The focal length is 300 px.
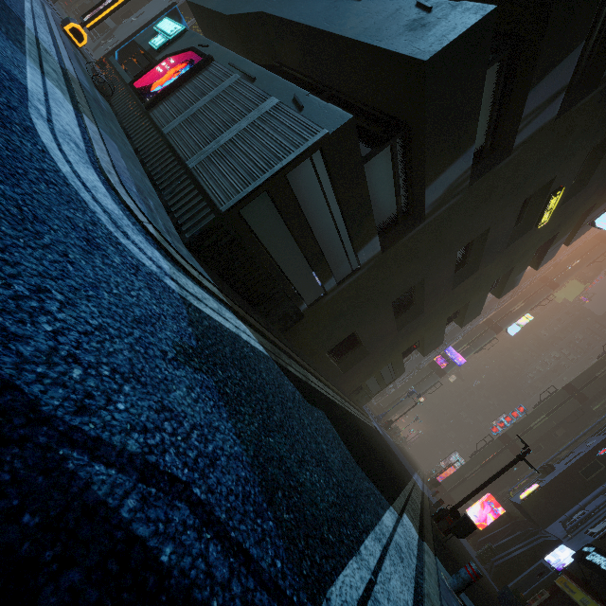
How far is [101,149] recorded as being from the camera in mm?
4551

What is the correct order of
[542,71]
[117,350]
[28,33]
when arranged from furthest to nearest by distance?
[542,71] → [28,33] → [117,350]

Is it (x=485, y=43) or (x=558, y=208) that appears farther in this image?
(x=558, y=208)

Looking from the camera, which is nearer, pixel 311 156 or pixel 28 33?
pixel 311 156

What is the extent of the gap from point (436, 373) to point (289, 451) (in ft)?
131

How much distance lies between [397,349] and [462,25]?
40.4 ft

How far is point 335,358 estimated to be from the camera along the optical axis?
13266 mm

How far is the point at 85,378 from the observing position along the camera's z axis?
54.2 inches

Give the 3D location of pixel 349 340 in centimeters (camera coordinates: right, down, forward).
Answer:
(197, 157, 1275)

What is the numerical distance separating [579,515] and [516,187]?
18.6 m

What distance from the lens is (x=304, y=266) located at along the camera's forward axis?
7039mm

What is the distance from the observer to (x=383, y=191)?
741 cm

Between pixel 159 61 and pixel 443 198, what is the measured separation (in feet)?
30.6

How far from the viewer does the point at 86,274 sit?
1.96m

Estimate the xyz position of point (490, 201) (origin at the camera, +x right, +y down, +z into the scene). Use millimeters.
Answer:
(5887, -3205, 9539)

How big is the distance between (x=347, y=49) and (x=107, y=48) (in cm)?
2656

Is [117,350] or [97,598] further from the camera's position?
[117,350]

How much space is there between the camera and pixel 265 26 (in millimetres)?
8766

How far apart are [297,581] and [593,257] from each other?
52.2 metres

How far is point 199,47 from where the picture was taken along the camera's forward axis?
880 cm

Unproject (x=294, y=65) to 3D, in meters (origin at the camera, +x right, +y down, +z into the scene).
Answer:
(-0.26, -6.95, 8.88)

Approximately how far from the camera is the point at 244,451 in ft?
7.25

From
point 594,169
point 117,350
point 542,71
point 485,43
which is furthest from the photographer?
point 594,169
